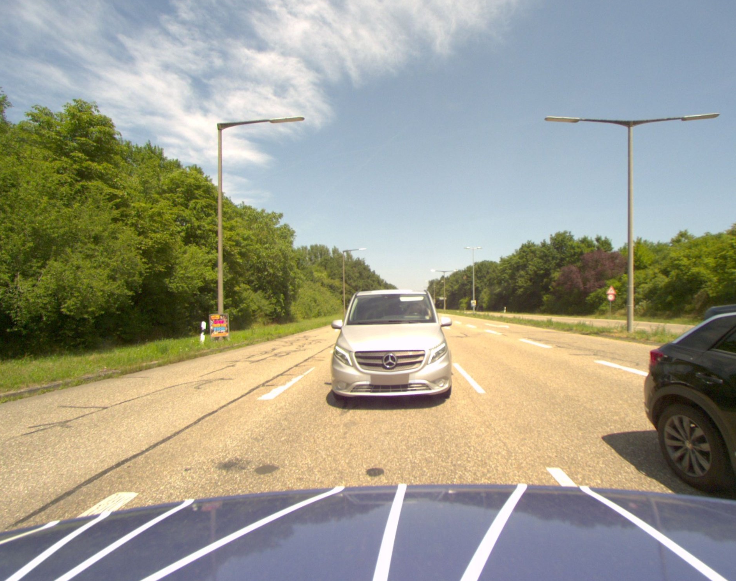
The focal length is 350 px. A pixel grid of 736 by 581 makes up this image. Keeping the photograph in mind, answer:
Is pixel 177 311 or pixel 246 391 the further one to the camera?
pixel 177 311

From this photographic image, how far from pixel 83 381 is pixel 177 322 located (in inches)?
464

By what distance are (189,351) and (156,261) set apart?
5775mm

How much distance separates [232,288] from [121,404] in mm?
17064

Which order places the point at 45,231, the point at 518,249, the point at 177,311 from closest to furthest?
the point at 45,231
the point at 177,311
the point at 518,249

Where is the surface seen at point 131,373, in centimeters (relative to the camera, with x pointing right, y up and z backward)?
(-556, -201, -901)

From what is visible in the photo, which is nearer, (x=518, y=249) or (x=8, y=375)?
(x=8, y=375)

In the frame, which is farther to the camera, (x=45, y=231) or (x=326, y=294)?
(x=326, y=294)

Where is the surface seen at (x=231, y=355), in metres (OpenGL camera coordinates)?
(-4.74, -2.33, -13.09)

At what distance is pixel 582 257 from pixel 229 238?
41546 mm

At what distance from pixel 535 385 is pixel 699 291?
3185cm

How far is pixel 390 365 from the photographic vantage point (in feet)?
16.3

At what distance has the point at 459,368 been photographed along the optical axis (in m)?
8.81

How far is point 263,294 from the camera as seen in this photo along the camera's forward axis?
30555 mm

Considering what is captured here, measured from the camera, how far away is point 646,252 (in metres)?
38.1

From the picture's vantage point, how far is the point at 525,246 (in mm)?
63731

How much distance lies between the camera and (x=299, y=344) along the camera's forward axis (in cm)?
1605

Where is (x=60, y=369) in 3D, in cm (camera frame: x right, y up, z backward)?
(-728, -195, -926)

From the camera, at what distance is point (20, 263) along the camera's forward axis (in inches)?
421

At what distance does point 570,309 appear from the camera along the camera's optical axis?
46.6 m

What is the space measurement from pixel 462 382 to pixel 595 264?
143ft

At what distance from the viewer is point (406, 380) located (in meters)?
4.96

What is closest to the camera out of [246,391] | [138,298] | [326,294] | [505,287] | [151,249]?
[246,391]
